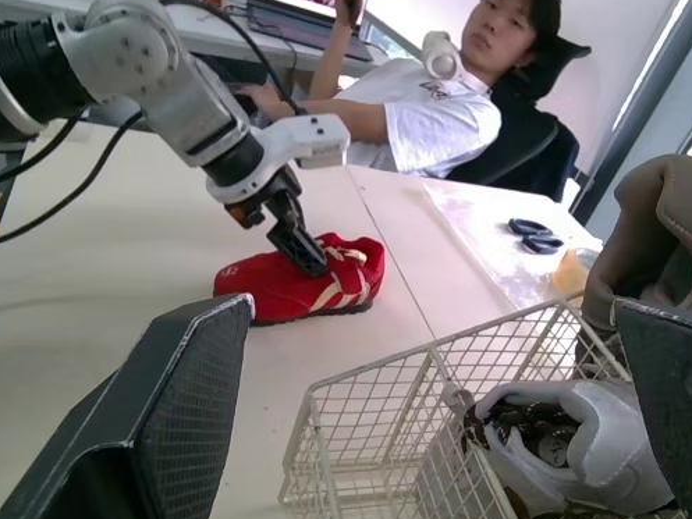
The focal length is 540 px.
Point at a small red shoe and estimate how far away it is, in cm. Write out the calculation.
Location: (287, 294)
Edge pixels: (214, 291), (384, 267)
Span in pixels = sqrt((384 - 214)^2 + (291 - 267)^2) = 172 px
Actual span ≈ 16.3 cm
Depth = focal length * actual span / span in pixels = 540 * 16.3 / 172 = 51.2 cm
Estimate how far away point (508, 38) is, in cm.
105.3
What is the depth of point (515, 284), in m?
0.672
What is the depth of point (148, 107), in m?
0.353
